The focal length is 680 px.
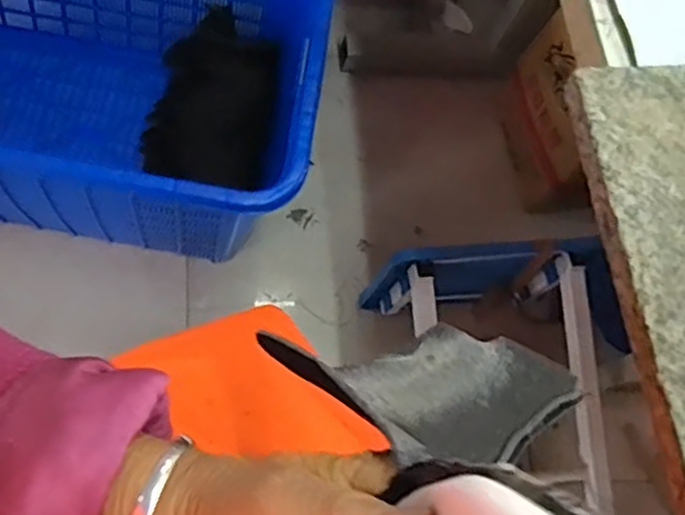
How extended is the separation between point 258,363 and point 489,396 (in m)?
0.357

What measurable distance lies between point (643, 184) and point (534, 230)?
2.472ft

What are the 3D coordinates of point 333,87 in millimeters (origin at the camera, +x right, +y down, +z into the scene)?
(-24, -324, 1281)

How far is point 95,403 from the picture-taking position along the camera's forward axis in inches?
9.75

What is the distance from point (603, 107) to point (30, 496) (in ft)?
1.397

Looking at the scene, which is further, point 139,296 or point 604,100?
point 139,296

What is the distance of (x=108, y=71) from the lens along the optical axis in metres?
1.196

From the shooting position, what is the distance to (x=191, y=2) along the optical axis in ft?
3.621

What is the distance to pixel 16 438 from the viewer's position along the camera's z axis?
23.6 centimetres

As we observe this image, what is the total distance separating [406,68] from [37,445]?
4.262 ft

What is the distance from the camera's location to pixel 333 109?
127.1 cm

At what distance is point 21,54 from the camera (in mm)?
1164

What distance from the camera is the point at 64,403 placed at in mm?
246

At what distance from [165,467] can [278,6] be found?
962 mm

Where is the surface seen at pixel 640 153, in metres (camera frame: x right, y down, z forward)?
(0.188, -0.069, 0.479)

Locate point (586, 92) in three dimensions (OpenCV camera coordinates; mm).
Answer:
(162, -114, 493)

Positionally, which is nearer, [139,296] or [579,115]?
[579,115]

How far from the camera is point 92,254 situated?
112.0cm

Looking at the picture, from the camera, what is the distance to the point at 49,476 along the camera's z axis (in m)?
0.229

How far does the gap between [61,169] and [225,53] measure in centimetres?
41.9
